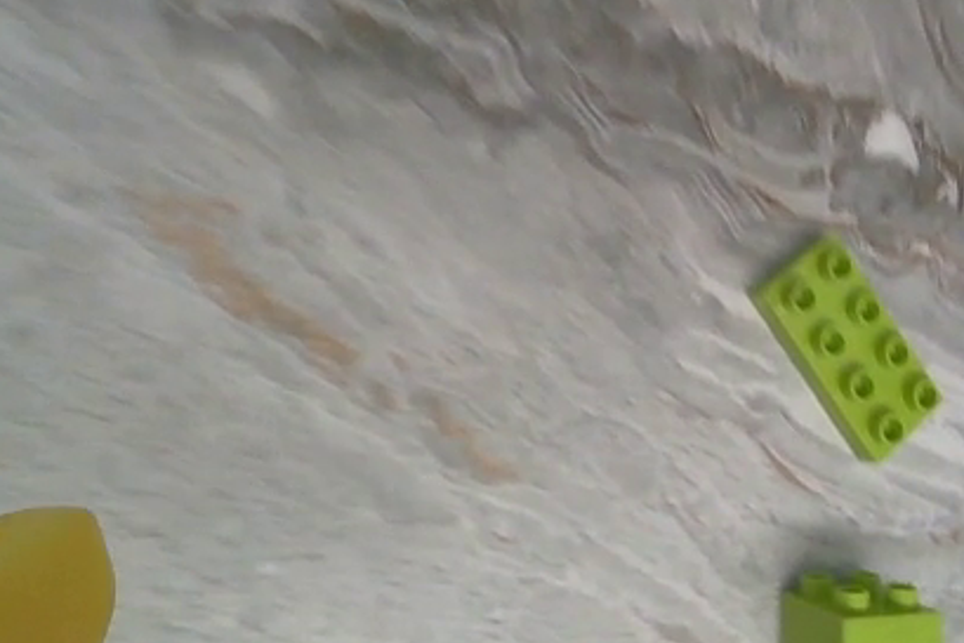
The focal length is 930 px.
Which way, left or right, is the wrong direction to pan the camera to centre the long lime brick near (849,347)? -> Left.
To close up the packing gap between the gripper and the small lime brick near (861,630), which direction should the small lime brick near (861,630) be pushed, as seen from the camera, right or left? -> Left.
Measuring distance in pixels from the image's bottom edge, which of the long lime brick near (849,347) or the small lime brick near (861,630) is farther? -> The long lime brick.
